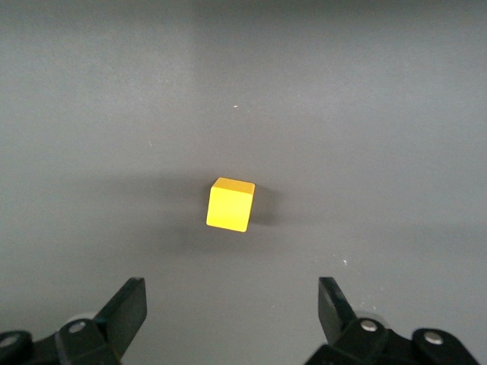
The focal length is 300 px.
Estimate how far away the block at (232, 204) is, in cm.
35.0
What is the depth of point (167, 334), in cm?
46.2
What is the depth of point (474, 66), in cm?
33.4
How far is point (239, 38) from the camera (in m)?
0.35
